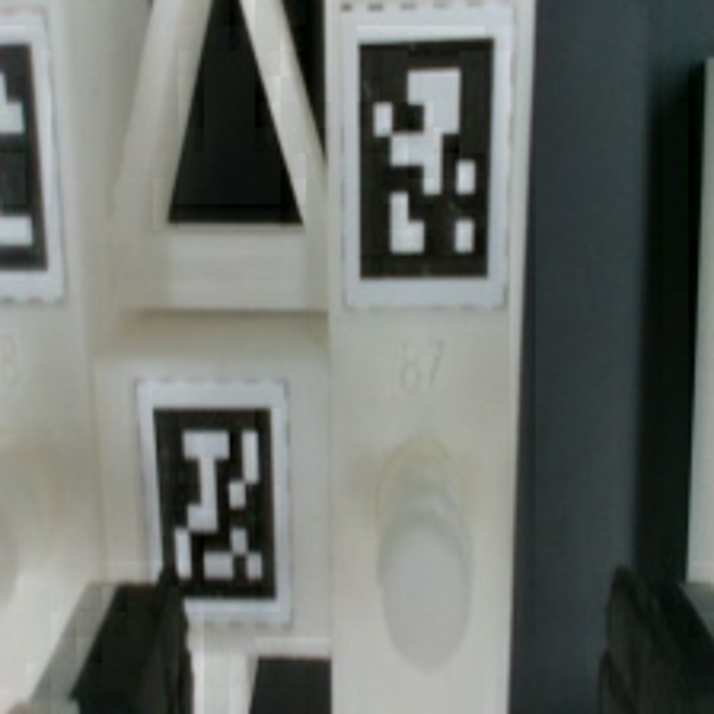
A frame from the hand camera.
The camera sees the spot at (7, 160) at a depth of 7.8 cm.
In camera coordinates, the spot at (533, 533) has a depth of 18.9 cm.
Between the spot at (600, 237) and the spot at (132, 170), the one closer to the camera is the spot at (132, 170).
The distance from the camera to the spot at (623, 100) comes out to 16.7 cm.
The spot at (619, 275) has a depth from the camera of 17.5 cm.
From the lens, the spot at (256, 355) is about 8.4 cm away.
